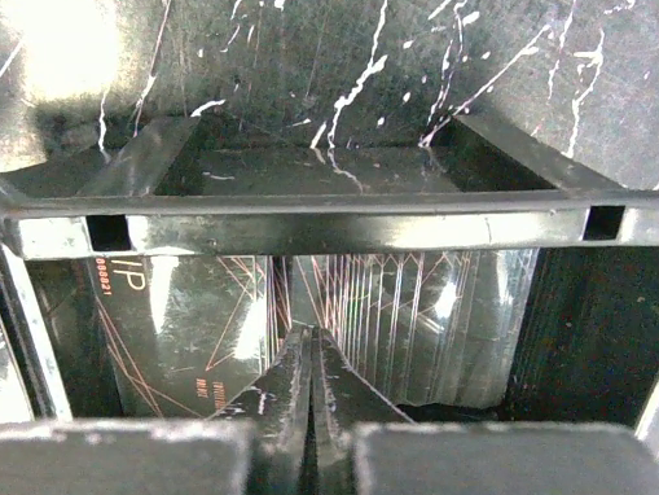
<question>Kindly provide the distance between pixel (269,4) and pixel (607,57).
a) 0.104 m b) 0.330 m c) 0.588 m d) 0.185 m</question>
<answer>a)</answer>
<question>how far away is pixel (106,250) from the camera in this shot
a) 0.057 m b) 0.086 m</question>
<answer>b)</answer>
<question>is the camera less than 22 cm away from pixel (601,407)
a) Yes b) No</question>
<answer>a)</answer>
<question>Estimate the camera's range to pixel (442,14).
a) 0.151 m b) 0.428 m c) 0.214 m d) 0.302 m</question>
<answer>a)</answer>
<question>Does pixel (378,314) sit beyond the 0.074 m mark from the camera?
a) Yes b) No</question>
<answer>a)</answer>
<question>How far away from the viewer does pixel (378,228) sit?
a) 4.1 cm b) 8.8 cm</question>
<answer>b)</answer>
